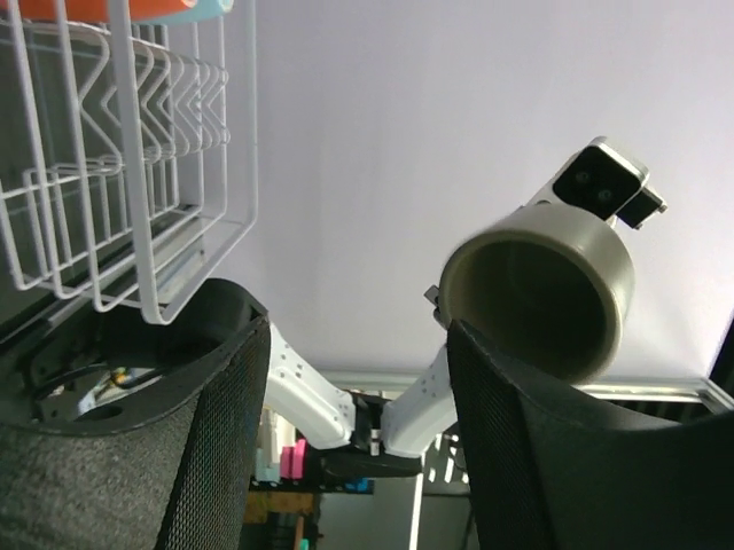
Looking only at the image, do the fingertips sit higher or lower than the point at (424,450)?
higher
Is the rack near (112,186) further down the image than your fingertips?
no
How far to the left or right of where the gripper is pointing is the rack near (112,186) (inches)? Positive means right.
-9.4
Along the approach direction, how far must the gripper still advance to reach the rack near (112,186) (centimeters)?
26.3
